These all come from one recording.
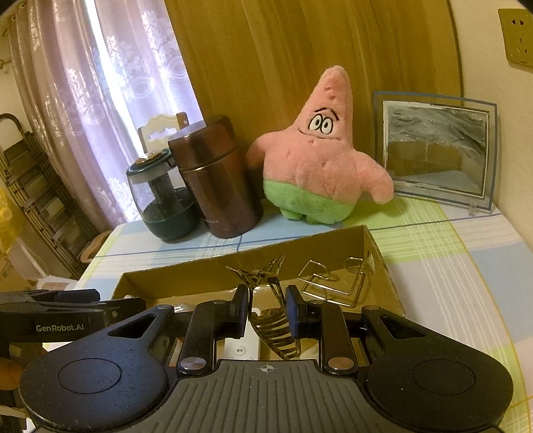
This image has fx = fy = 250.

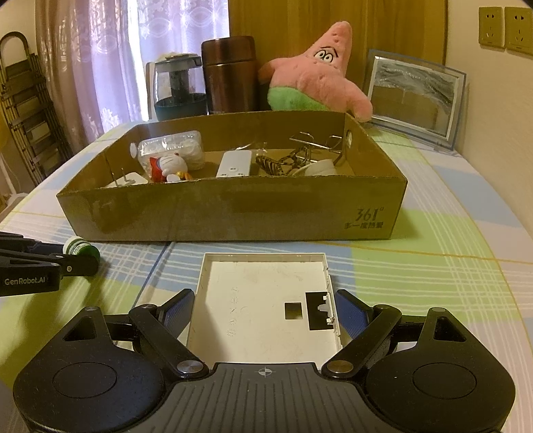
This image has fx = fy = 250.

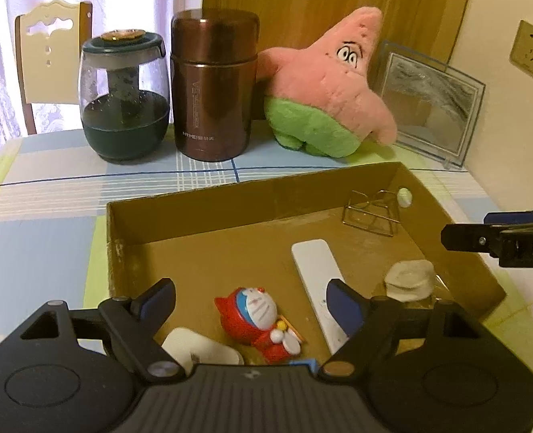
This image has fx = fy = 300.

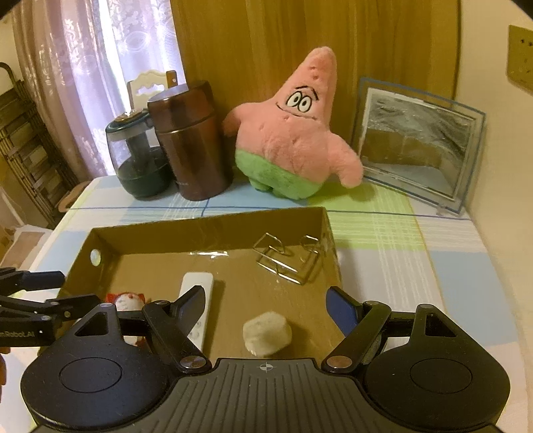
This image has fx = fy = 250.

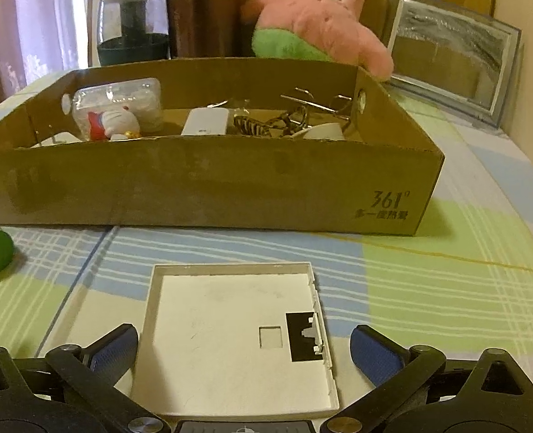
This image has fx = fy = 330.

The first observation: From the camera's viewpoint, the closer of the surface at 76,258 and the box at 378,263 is the box at 378,263.
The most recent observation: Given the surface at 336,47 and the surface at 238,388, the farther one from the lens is the surface at 336,47.
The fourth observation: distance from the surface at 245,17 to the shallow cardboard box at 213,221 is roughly 13.0 inches
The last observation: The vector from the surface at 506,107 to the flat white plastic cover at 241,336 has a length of 19.9 inches.
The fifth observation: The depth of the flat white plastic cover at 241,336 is 6.1 inches.
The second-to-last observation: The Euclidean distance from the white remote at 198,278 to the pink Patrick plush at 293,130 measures 8.9 inches.
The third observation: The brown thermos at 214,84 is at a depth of 12.7 inches.
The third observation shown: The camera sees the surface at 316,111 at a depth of 14.4 inches.
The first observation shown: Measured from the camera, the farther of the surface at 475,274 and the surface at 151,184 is the surface at 151,184.
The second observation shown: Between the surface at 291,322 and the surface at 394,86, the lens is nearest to the surface at 291,322.
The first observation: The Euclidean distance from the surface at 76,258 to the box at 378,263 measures 85.5 inches.
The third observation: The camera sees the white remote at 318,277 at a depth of 10.5 inches.
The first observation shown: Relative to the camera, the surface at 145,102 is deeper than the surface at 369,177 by 34.3 inches.
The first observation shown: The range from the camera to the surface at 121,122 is 49.1 inches.
